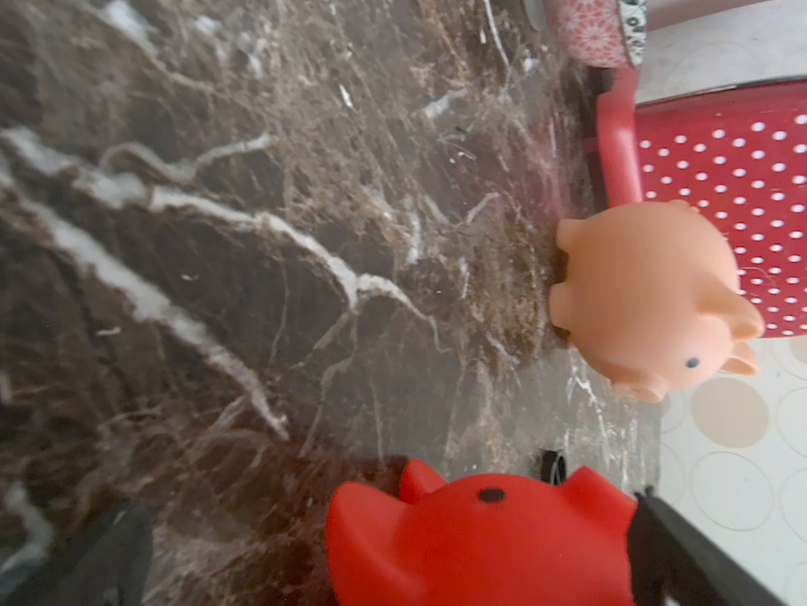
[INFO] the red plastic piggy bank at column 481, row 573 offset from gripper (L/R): Right by 2.2 centimeters.
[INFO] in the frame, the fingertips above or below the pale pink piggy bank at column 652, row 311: Below.
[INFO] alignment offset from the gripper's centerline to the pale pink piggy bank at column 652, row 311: Right by 15.4 centimeters, down by 6.6 centimeters.
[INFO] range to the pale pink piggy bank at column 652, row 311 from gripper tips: 24.0 centimeters.
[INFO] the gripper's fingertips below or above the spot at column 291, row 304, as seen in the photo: Below.
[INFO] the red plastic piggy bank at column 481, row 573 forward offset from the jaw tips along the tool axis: 0.7 centimeters.
